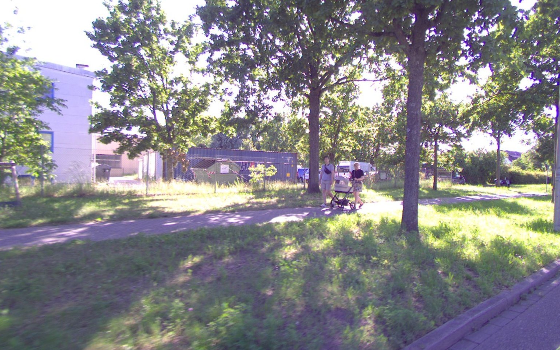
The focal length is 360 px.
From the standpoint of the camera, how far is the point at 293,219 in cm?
873

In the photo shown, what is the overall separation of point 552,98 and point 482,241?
41.3ft

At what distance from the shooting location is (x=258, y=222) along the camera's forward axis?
8.42m

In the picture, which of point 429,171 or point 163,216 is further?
point 429,171

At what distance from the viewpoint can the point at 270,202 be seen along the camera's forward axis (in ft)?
43.3

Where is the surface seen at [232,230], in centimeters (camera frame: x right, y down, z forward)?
(-95, 105, 715)

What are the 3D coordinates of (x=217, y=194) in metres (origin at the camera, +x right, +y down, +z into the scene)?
(-2.68, 0.79, 15.26)

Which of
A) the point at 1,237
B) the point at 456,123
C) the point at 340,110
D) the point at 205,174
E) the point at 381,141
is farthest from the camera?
the point at 381,141

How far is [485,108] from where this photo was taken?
16.5 metres

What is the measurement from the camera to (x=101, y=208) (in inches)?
383

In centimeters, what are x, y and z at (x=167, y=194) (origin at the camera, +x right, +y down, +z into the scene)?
(-467, 78, 1480)

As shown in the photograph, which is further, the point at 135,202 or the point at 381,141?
the point at 381,141

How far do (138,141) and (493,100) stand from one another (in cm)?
1612

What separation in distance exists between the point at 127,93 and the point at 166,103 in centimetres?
261

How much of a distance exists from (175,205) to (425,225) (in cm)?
728

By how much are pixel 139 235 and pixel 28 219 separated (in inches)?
128

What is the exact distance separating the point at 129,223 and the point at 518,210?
13.1 m

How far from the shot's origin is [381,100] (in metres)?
17.2

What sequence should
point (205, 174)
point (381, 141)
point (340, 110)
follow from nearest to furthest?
point (340, 110)
point (205, 174)
point (381, 141)

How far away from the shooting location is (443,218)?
10492mm

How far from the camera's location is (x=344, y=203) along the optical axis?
483 inches

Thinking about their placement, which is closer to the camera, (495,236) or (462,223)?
(495,236)

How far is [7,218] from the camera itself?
7.83 metres
